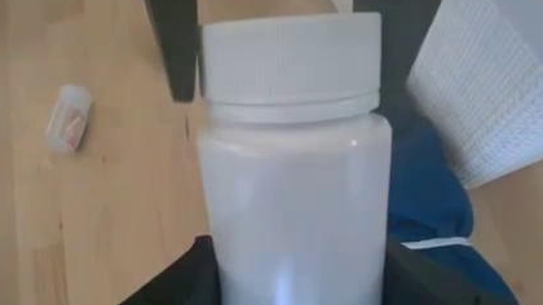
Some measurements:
How long is the white cap at pixel (290,67) at its longest point? [inches] Tell me briefly.
around 1.3 inches
What's the distance to the white cap at pixel (290,67) from the camera position? [inches] Answer in a sentence.
I'd estimate 2.8 inches.
What distance is the white bottle at pixel (296,142) from the camera at? [inches] Tell me briefly.
Estimated at 2.9 inches.
What's the white cap at pixel (290,67)'s width? [inches] Tell me briefly.
Just about 0.7 inches.
How distant is the white cap at pixel (290,67) from the white bottle at pixel (296,142)? [inches] Answer in a sentence.
I'd say 0.5 inches.
